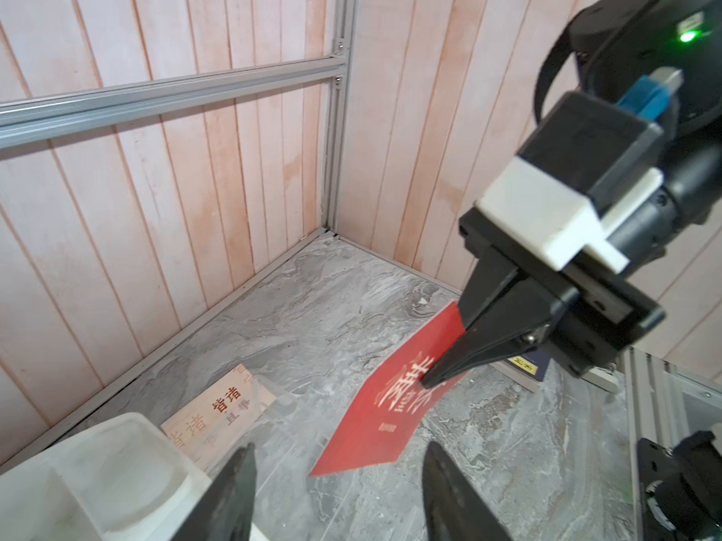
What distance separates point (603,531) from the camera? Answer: 46 centimetres
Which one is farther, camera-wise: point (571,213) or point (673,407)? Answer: point (673,407)
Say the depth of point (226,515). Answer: 7 centimetres
